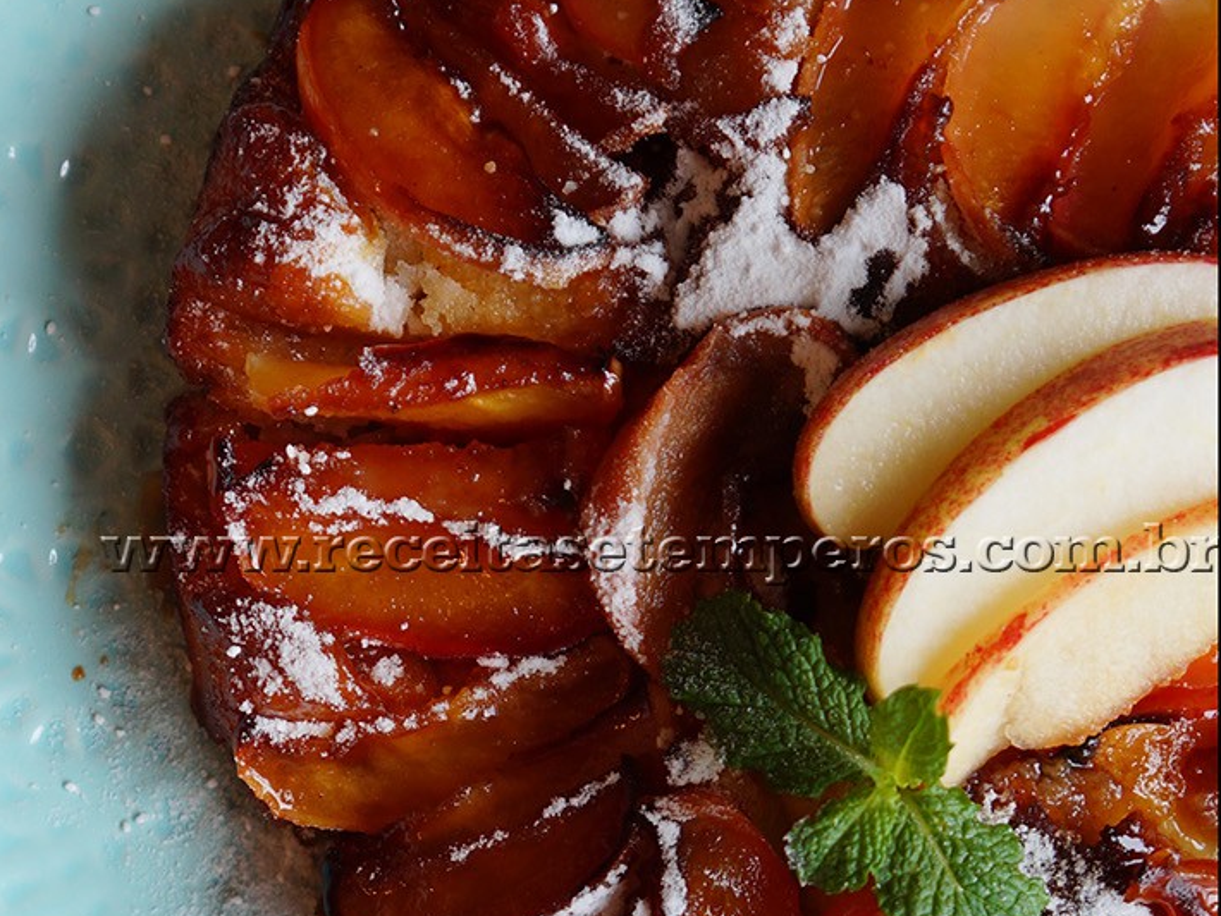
How far does the caramelized apple slice at [387, 377] extend at its longest? (in centimeters) Answer in JSON. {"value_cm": 6.8}
What's the depth of the green mint leaf at [963, 908] in this frame? (in centimeters) Answer in JSON. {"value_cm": 39.1}
